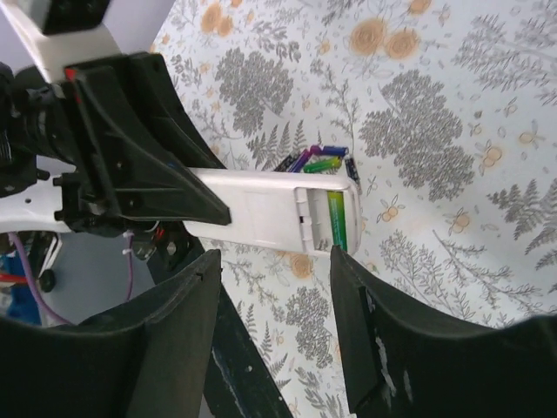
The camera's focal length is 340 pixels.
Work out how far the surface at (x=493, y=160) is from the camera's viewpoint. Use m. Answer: 0.278m
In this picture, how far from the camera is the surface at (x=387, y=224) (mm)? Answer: 327mm
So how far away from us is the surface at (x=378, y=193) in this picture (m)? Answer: 0.336m
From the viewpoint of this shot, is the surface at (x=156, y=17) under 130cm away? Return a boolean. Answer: true
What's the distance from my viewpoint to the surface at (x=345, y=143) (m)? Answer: 0.362m
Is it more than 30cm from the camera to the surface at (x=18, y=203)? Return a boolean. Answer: true
